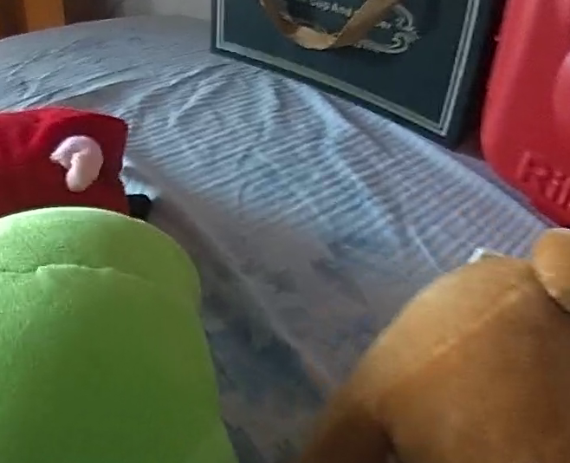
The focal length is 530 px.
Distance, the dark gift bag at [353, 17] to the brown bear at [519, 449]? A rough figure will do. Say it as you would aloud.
Fifteen inches.
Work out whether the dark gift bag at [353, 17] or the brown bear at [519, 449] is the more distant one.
The dark gift bag.
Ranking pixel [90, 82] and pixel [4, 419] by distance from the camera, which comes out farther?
Pixel [90, 82].
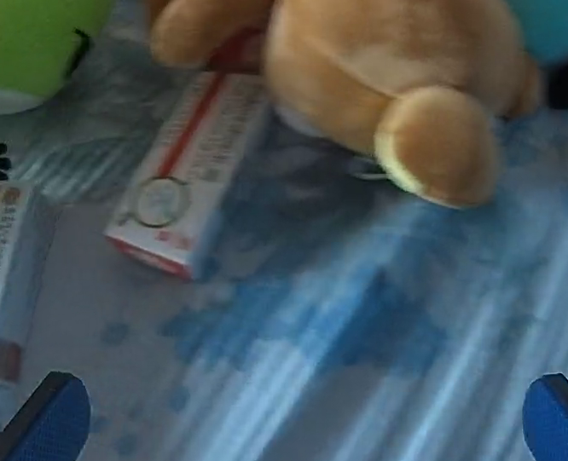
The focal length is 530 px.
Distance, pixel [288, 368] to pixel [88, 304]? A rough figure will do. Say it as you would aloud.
Four inches.
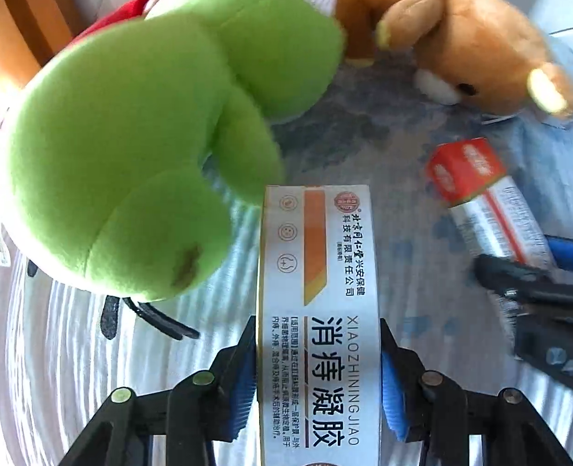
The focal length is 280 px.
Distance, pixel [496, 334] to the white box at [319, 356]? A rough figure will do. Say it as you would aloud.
Four inches.
